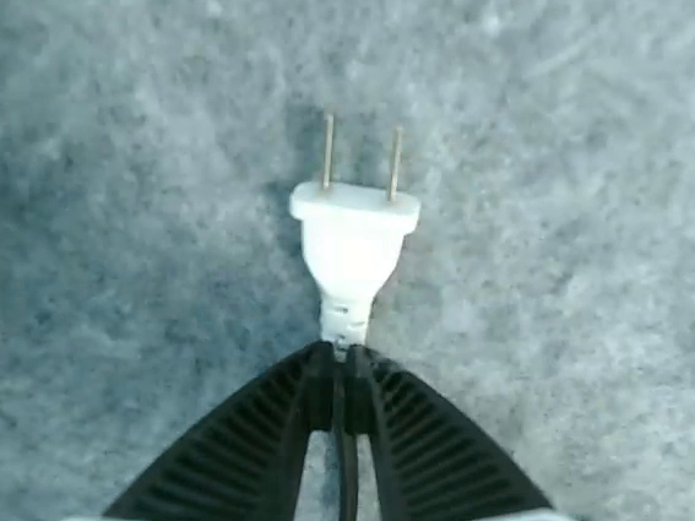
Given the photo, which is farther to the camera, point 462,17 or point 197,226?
point 197,226

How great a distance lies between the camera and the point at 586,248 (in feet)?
0.360

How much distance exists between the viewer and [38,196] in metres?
0.121

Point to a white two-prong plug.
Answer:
(352,242)

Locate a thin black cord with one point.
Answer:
(342, 468)

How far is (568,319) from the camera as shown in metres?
0.116

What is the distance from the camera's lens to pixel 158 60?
108mm

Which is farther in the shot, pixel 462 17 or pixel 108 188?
pixel 108 188

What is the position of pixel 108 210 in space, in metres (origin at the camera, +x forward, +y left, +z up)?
(0.121, 0.051, 0.011)

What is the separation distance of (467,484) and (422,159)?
5.9 cm

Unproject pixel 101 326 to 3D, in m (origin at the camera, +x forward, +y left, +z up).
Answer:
(0.132, 0.057, -0.015)

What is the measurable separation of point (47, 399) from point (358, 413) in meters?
0.081

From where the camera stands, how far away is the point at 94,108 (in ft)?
0.370

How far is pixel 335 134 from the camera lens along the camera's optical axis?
10.8 cm

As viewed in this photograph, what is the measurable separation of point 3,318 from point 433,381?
10.1 cm

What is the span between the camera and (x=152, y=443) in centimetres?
14.2

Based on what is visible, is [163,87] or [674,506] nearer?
[163,87]

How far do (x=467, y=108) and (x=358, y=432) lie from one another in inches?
2.72

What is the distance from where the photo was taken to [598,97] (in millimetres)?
99
